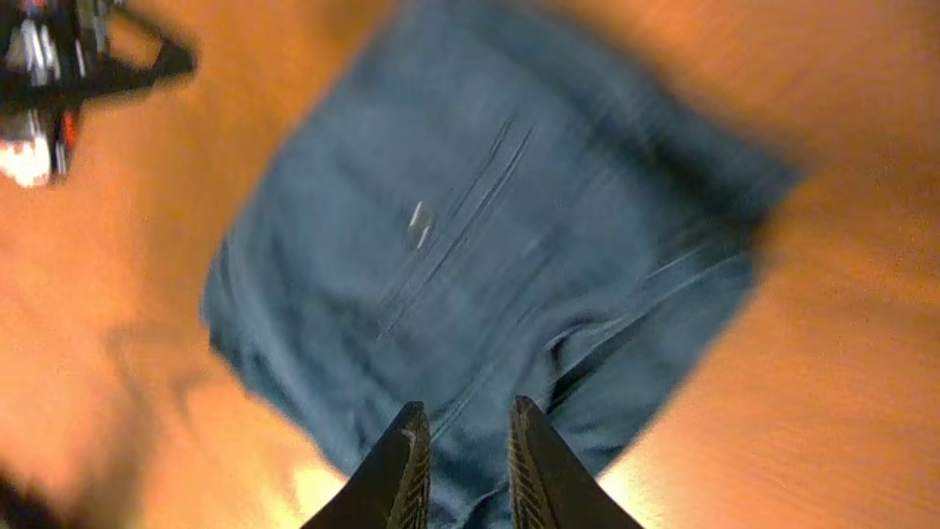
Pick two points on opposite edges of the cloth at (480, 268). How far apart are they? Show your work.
True size ≈ 29.4 cm
Endpoints: (342, 469), (628, 57)
Apparent size = sqrt((628 - 342)^2 + (469 - 57)^2) = 502 px
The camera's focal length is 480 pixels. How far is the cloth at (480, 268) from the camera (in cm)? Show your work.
Depth = focal length * true size / apparent size = 480 * 29.4 / 502 = 28.1 cm
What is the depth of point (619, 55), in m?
0.26
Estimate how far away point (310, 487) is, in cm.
31.3
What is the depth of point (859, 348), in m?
0.21
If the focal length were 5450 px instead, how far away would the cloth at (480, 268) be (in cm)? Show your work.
Depth = focal length * true size / apparent size = 5450 * 29.4 / 502 = 319.2 cm
